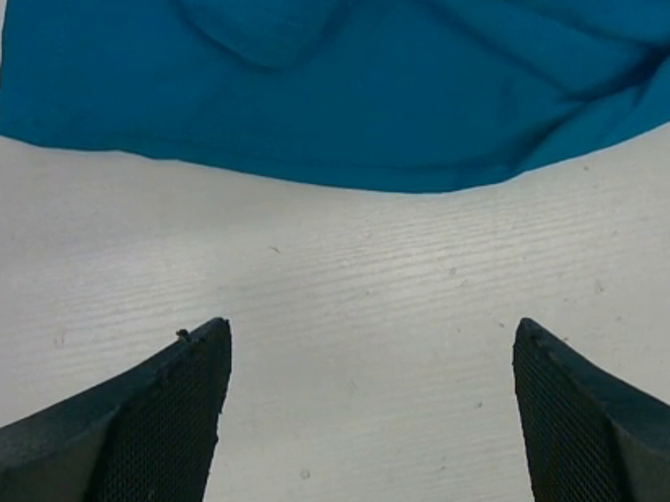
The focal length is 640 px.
For the next grasp on the teal-blue t-shirt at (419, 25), shift left or shift right? Tell me briefly.
I'm going with right.
How far ahead of the fingertips is the teal-blue t-shirt, measured along the gripper's pointing direction? Tell me briefly.
0.151 m forward.
